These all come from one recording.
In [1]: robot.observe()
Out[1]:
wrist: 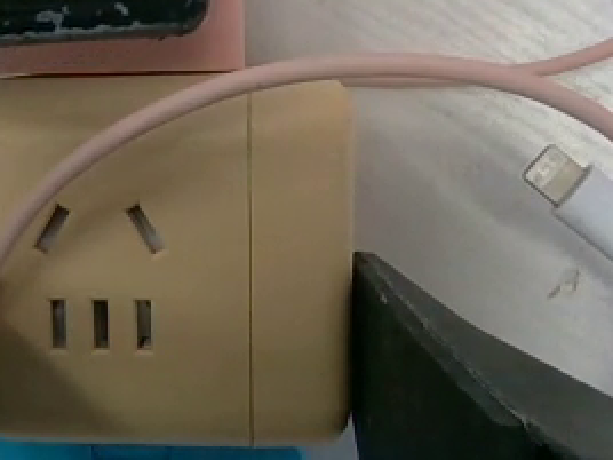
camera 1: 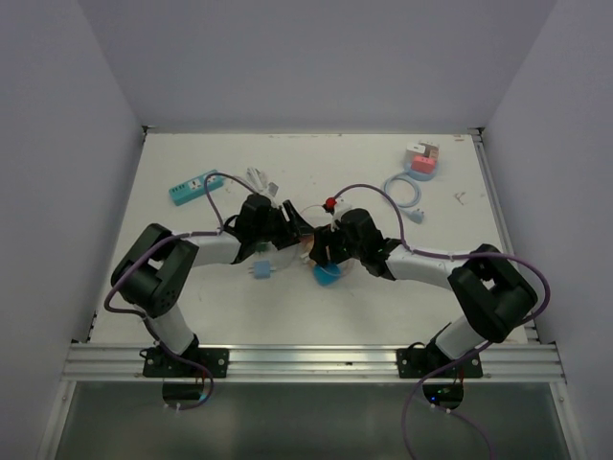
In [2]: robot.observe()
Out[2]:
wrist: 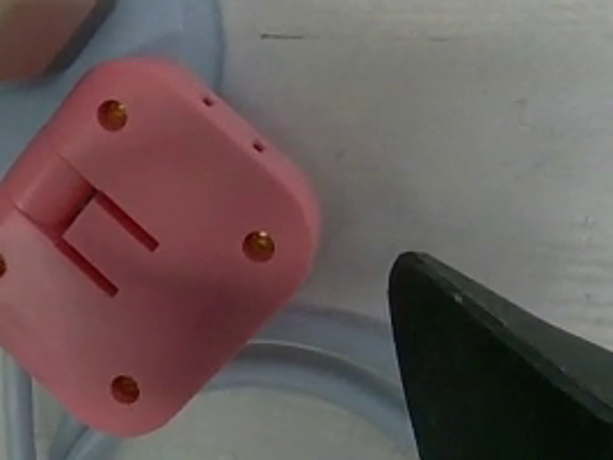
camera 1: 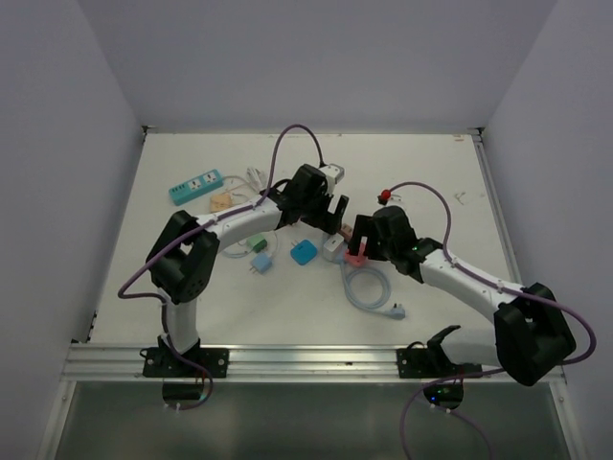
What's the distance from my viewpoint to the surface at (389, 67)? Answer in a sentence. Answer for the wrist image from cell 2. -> The camera is 0.196 metres from the surface at (389, 67).
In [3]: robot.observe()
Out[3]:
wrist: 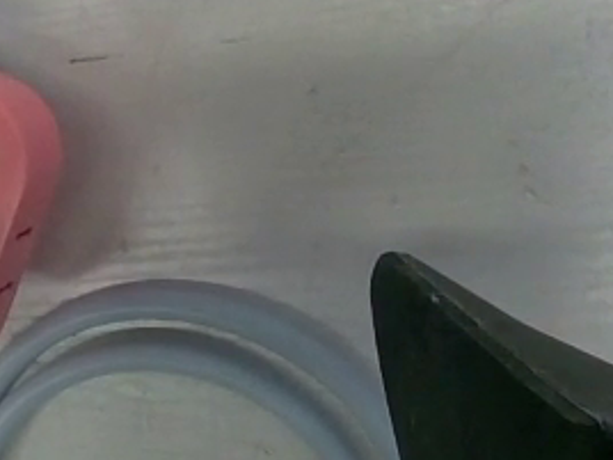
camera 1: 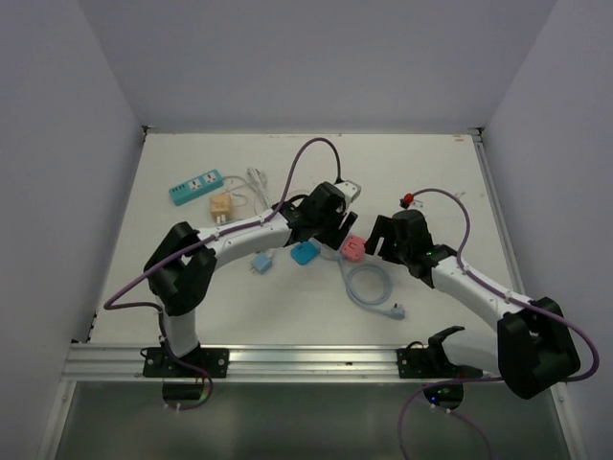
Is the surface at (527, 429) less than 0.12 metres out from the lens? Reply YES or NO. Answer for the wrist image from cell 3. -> YES
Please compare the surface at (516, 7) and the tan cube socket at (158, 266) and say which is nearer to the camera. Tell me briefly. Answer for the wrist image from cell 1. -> The tan cube socket at (158, 266), it seems.
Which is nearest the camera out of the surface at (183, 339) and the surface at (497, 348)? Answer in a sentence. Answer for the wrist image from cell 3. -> The surface at (497, 348) is the nearer one.
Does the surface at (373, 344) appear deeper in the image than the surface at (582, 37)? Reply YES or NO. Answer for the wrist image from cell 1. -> NO
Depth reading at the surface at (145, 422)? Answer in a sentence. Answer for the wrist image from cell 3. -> I'd say 0.217 metres.
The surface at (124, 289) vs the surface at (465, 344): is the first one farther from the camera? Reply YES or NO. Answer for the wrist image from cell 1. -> YES
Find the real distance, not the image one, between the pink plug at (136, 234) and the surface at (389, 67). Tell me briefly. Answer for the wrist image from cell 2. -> Around 0.068 metres.
